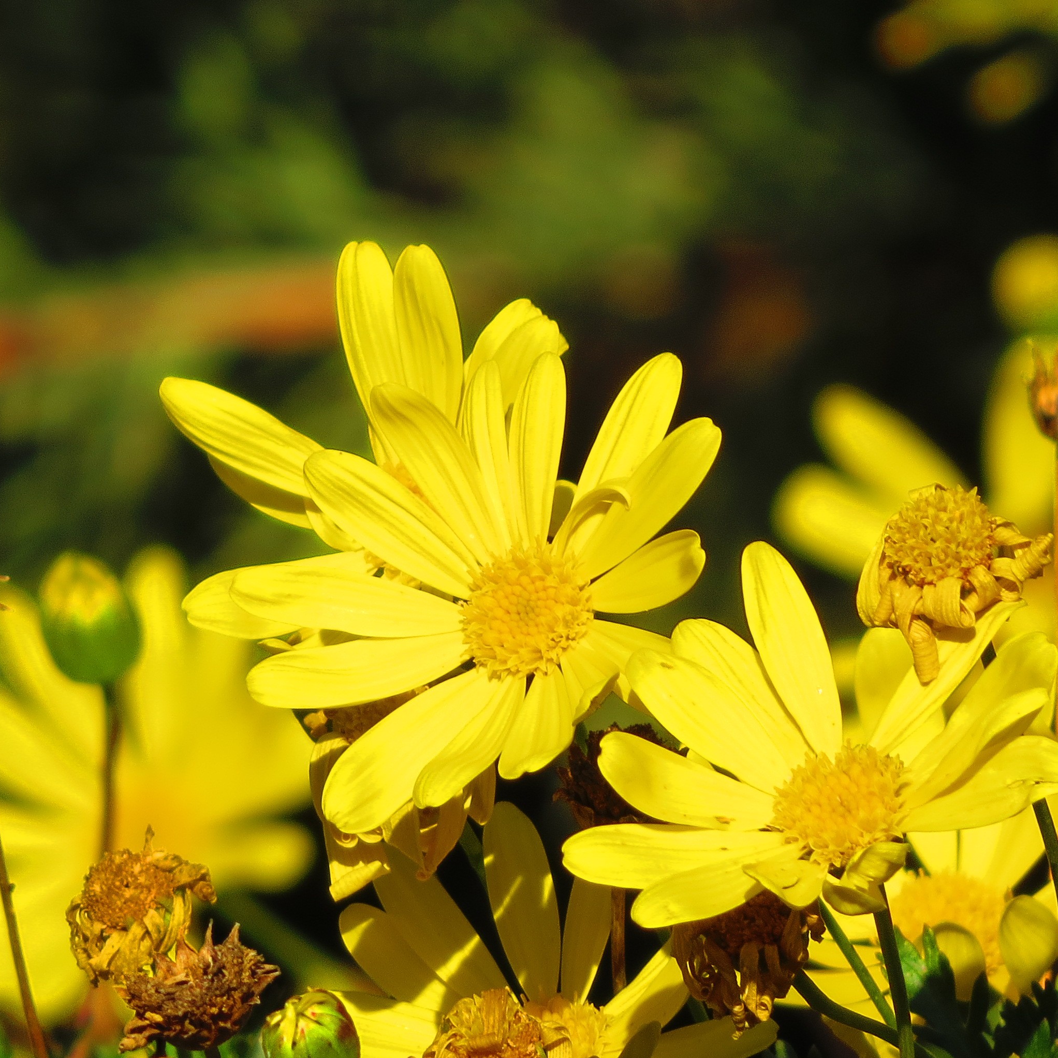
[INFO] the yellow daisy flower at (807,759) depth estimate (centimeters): 19
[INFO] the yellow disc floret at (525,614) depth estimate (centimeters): 20
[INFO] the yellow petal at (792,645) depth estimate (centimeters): 19
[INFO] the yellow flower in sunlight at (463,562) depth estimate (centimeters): 21
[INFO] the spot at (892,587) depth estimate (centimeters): 18
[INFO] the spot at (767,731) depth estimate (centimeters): 19
